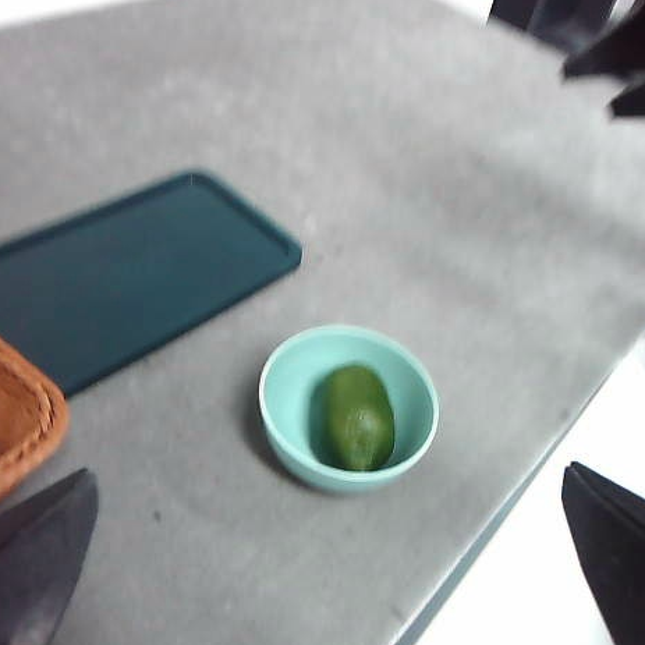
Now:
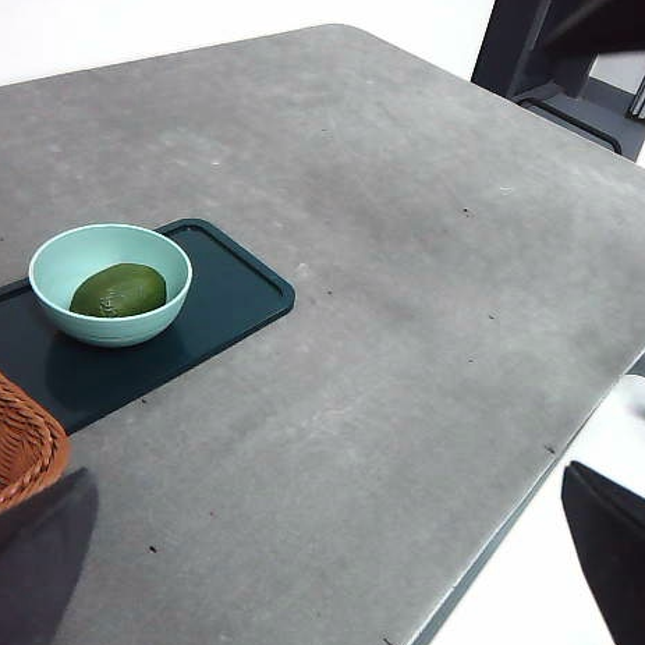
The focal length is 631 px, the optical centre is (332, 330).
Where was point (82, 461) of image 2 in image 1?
[84, 426]
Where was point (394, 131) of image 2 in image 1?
[408, 74]
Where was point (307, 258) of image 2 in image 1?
[315, 211]
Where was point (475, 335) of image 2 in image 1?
[489, 293]
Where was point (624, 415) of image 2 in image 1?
[642, 378]
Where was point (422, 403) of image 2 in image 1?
[433, 365]
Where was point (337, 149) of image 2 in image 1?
[347, 94]
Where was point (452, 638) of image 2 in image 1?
[459, 607]
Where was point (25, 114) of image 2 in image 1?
[19, 57]
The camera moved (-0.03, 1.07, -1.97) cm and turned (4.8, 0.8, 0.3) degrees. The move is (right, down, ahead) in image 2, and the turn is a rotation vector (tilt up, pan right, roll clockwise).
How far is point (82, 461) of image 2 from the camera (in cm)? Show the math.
Match in image 1: (84, 426)
Lens distortion: small
Without the rotation = (84, 426) rotated by (-4.8, -0.8, -0.3) degrees = (70, 483)
Disparity in y = 483 - 461 = 22 px
Pixels from centre = 483 - 330 = 153 px
Depth = (focal length × move down - pixels from centre × move ahead) / disparity = (631 × 1.07 - 153 × (-1.97)) / 22 = (675.17 - (-301.41)) / 22 = 976.58 / 22 = 44.4 cm
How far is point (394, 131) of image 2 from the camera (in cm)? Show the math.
Match in image 1: (408, 74)
Lens distortion: small
Without the rotation = (408, 74) rotated by (-4.8, -0.8, -0.3) degrees = (396, 134)
Disparity in y = 134 - 131 = 3 px, too small to triangulate
Estimated depth ≈ 92.4 cm
